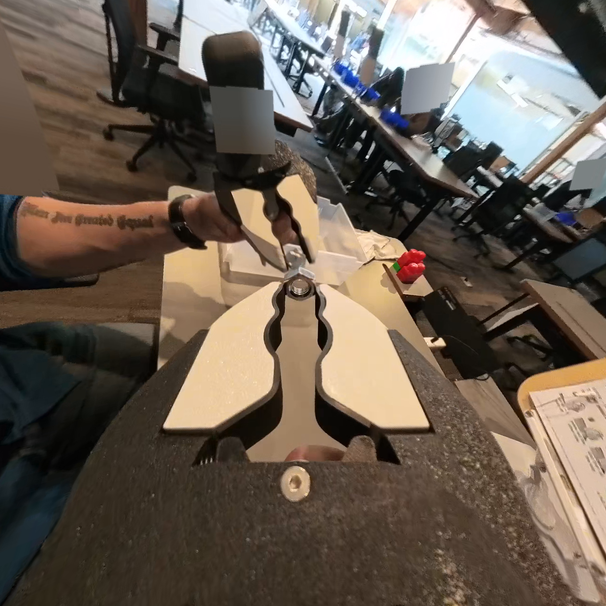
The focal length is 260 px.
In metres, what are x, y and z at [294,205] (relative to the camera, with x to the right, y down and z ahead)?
(-0.008, -0.088, 0.231)

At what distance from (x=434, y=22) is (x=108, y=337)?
7282mm

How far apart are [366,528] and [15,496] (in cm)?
50.0

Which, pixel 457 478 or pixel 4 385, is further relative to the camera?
pixel 4 385

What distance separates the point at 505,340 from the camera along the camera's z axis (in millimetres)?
2571

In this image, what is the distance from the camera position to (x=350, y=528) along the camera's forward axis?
1.74 inches

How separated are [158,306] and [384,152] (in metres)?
2.96

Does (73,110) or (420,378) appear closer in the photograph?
(420,378)

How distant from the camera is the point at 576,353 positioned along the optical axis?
1370 mm

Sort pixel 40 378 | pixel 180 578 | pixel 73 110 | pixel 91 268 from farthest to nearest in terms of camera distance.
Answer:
1. pixel 73 110
2. pixel 40 378
3. pixel 91 268
4. pixel 180 578

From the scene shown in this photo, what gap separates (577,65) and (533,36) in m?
1.22

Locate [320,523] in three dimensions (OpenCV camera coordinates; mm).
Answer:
(3, 38, 45)

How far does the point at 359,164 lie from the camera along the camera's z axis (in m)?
3.94

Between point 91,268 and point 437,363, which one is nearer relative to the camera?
point 91,268

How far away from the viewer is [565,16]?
11.369 feet

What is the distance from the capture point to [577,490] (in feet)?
1.18

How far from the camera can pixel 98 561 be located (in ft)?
0.13

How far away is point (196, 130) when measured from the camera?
2550 millimetres

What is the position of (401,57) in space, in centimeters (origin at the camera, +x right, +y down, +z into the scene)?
(190.3, -473.5, 493.5)

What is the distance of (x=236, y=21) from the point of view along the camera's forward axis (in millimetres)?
2689

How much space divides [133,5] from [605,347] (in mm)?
4597

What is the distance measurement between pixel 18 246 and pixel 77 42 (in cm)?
395.0

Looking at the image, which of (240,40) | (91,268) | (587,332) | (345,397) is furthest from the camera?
(587,332)
